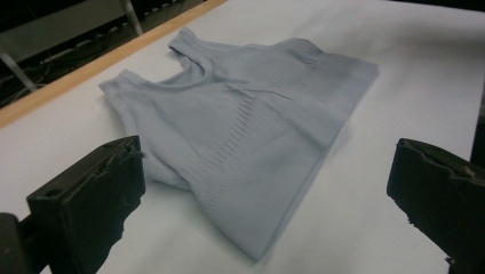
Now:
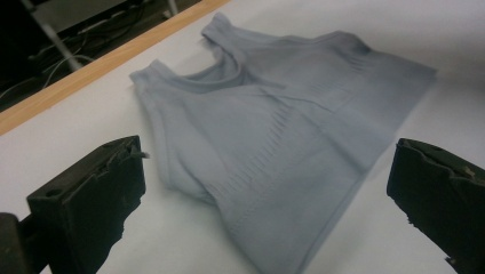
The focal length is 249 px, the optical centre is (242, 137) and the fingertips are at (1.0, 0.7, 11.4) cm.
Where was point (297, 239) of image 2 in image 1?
[268, 211]
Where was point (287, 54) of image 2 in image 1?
[249, 58]
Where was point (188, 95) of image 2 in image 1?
[158, 95]
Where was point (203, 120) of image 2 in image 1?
[173, 116]
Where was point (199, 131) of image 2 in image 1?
[171, 126]
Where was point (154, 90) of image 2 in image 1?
[125, 94]
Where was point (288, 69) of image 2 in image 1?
[251, 69]
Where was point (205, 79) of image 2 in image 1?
[174, 83]
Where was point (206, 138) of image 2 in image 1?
[177, 131]
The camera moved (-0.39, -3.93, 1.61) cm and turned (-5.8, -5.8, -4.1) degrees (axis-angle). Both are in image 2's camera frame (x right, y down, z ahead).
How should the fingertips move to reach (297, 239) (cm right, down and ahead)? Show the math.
Same point in image 1: (268, 211)
Lens distortion: small
With the camera's turn undone = (268, 211) rotated by (5.8, 5.8, 4.1) degrees = (288, 188)
Shift in y = 188 − 239 = -51 px
Pixels from centre = 188 − 137 = 51 px
Depth = (focal length × move down − pixels from centre × move ahead) ÷ shift = (249 × (-3.93) − 51 × 1.61) ÷ (-51) = (-978.57 − 82.11) ÷ (-51) = -1060.68 ÷ (-51) = 20.8 cm
Right of the camera = (x − centre x) × depth ÷ focal length = (297 − 242) × 20.8 ÷ 249 = 4.6 cm
Down from the camera = (y − centre y) × depth ÷ focal length = (239 − 137) × 20.8 ÷ 249 = 8.5 cm
From the fingertips = (right, down, depth) − fingertips = (4.6, 8.5, 20.8) − (1.0, 0.7, 11.4) = (3.6, 7.8, 9.4) cm
Between the fingers? no
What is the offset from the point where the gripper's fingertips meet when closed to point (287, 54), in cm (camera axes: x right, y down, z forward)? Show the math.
Same point in image 1: (249, 58)
Lens distortion: small
With the camera's turn undone = (249, 58) rotated by (5.8, 5.8, 4.1) degrees = (282, 30)
Shift in y = 30 − 54 = -24 px
Pixels from centre = 30 − 137 = -107 px
Depth = (focal length × move down − pixels from centre × move ahead) ÷ shift = (249 × (-3.93) − (-107) × 1.61) ÷ (-24) = (-978.57 − (-172.27)) ÷ (-24) = -806.3 ÷ (-24) = 33.6 cm
Right of the camera = (x − centre x) × depth ÷ focal length = (287 − 242) × 33.6 ÷ 249 = 6.1 cm
Down from the camera = (y − centre y) × depth ÷ focal length = (54 − 137) × 33.6 ÷ 249 = -11.2 cm
From the fingertips = (right, down, depth) − fingertips = (6.1, -11.2, 33.6) − (1.0, 0.7, 11.4) = (5.1, -11.9, 22.2) cm
Between the fingers? no
